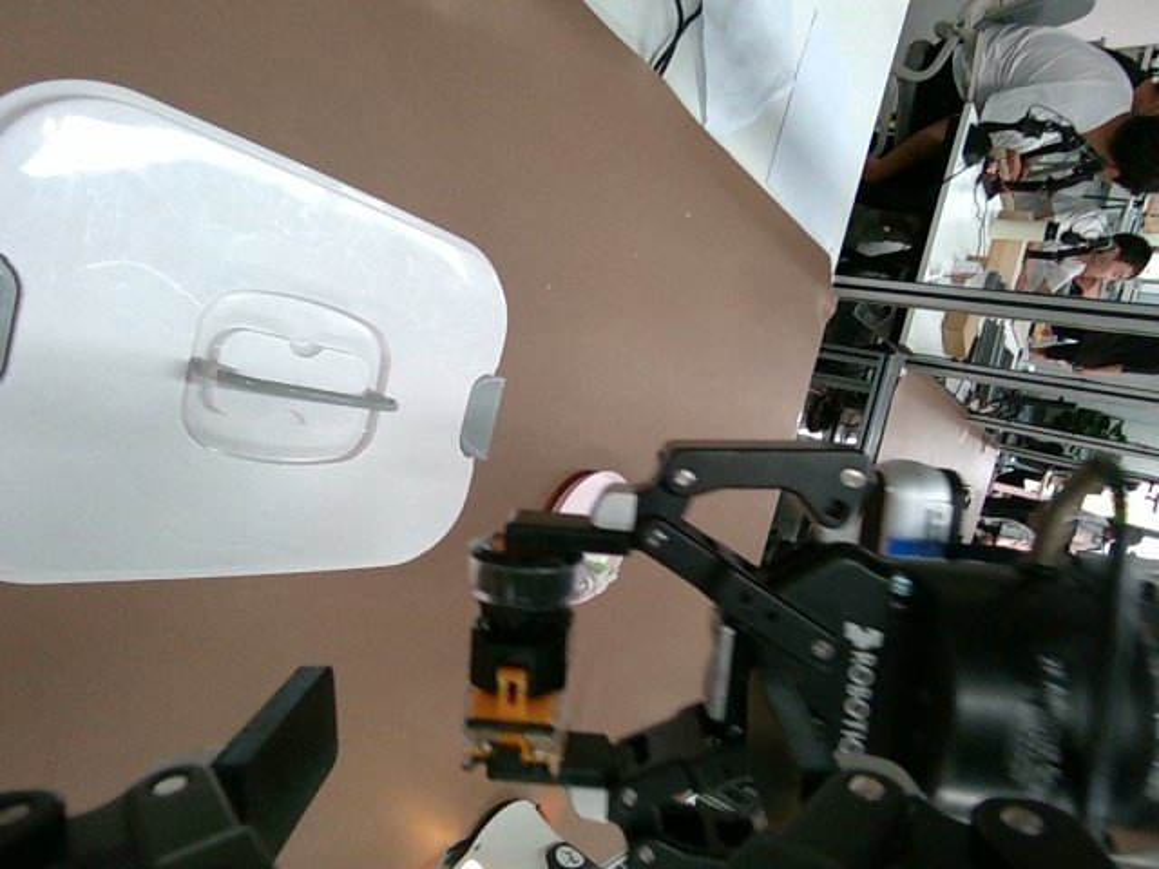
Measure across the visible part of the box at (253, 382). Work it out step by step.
Physical size ≈ 24.1 cm
Edges: (253, 145), (253, 574)
Apparent size = 574 - 145 = 429 px
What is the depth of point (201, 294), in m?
0.36
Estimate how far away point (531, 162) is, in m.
0.72
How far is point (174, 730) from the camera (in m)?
0.56
